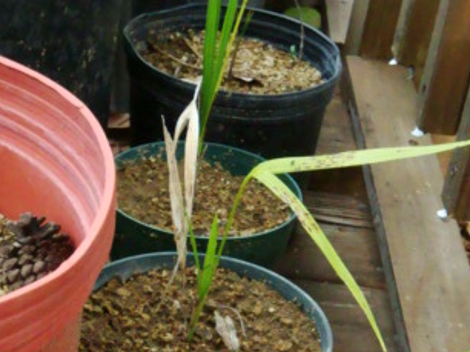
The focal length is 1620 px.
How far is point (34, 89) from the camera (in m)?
0.65
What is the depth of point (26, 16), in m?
0.81
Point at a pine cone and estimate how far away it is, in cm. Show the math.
Position in the image: (33, 251)
Edge pixels: (5, 286), (56, 223)
Size in the image = √((56 - 5)² + (286 - 223)²) = 81 px
Real size ≈ 3.3 cm
Distance = focal length × real size / size in the image = 1620 × 3.3 / 81 = 66.0 cm
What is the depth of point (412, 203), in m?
0.95
